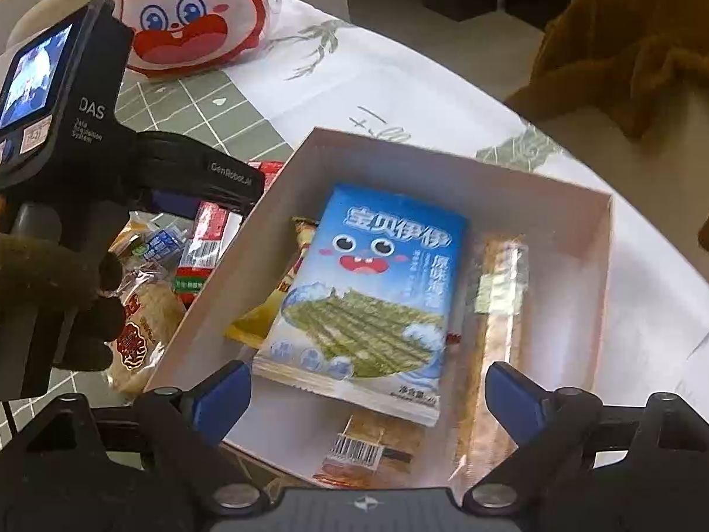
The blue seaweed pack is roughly 84 mm across.
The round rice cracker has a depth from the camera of 257 mm.
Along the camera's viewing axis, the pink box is 241 mm out.
